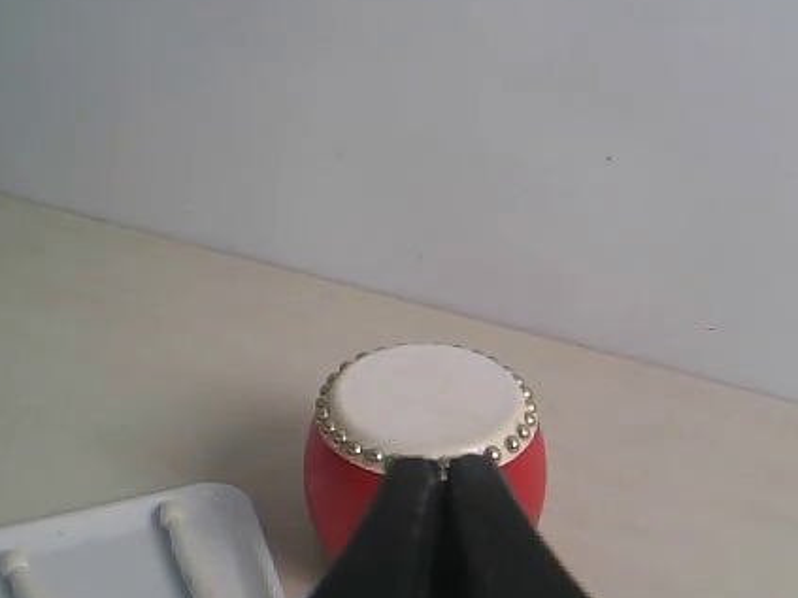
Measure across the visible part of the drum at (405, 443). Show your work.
Actual size ≈ 13.0 cm
Edge pixels: (306, 460), (538, 421)
Apparent size = √((538 - 306)² + (460 - 421)²) = 235 px
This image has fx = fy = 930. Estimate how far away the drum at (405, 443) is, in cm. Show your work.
Distance = focal length × actual size / apparent size = 930 × 13.0 / 235 = 51.4 cm
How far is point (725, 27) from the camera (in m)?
0.62
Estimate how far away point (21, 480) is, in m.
0.58
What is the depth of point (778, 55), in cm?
61.5
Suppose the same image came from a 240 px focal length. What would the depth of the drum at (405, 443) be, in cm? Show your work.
Distance = focal length × actual size / apparent size = 240 × 13.0 / 235 = 13.3 cm
